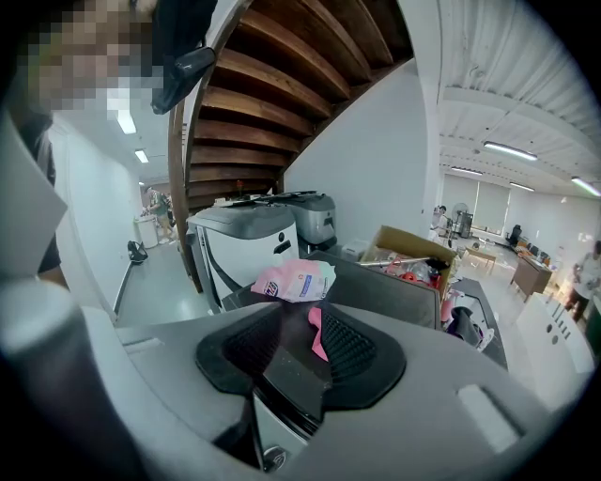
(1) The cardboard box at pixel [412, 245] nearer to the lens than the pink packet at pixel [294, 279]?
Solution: no
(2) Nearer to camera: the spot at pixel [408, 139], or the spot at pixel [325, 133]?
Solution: spot at pixel [408, 139]
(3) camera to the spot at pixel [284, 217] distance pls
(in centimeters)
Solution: 77.6
